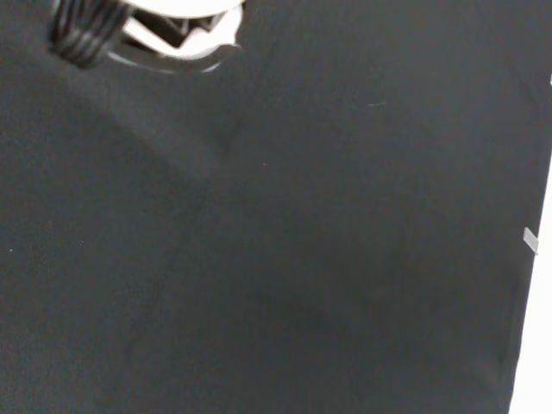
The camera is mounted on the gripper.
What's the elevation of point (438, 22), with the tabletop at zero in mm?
0 mm.
